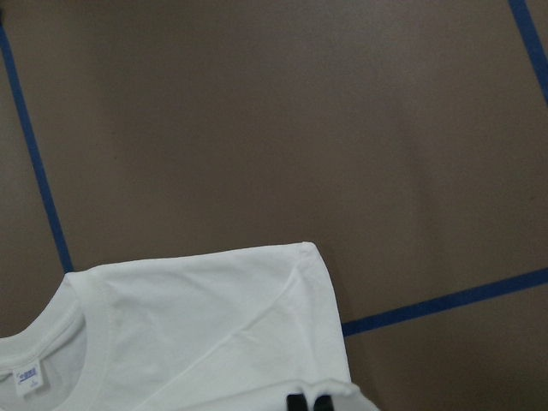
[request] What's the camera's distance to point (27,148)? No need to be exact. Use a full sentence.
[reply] From where the picture was taken, point (27,148) is about 350mm away.
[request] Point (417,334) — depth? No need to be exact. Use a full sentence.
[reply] The picture puts point (417,334) at a depth of 282mm.
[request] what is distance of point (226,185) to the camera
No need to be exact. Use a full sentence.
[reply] Point (226,185) appears at a camera distance of 312mm.
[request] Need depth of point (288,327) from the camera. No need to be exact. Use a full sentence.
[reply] Looking through the camera, point (288,327) is about 298mm away.
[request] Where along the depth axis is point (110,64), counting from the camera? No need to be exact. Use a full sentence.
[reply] Looking through the camera, point (110,64) is about 335mm away.
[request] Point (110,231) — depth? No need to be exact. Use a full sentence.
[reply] The depth at point (110,231) is 332mm.
